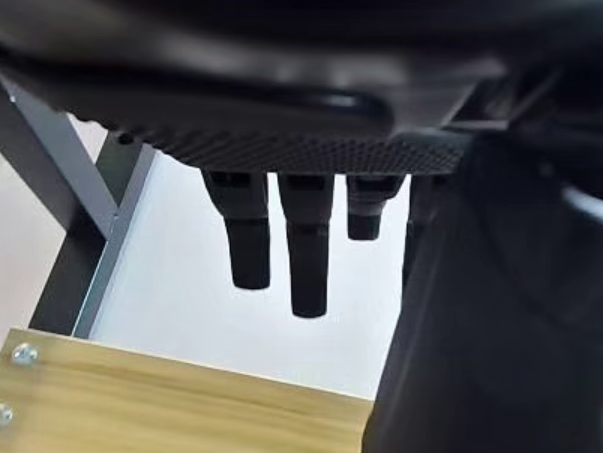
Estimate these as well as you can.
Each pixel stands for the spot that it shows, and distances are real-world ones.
Query: what is distance between the spot at (491,60) and the spot at (417,414)
Result: 1.7 inches.
Query: Find the depth of the spot at (413,360).
Result: 2.3 inches.
Query: Where along the depth axis is the spot at (491,60), counting from the camera?
Result: 1.9 inches.
Query: Report the depth value at the spot at (296,126).
Result: 2.4 inches.
Query: Checking: how far is the spot at (411,432) from my camera right now?
Result: 2.3 inches.
Query: Find the depth of the spot at (290,56).
Result: 2.0 inches.
